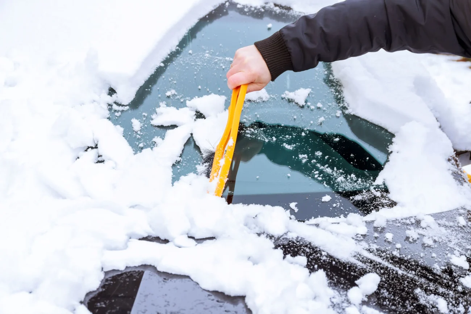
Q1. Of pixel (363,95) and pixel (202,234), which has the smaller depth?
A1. Pixel (202,234) is closest.

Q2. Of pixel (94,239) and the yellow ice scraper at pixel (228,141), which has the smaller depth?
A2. Pixel (94,239) is closest.

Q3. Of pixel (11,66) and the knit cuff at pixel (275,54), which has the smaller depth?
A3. The knit cuff at pixel (275,54) is closest.

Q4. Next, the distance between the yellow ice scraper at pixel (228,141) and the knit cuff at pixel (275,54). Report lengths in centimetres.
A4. My estimate is 23.7 cm.

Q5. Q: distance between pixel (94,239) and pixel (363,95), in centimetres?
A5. About 78.1 cm, straight-line.

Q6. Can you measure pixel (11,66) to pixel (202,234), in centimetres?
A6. It comes to 77.2 cm.

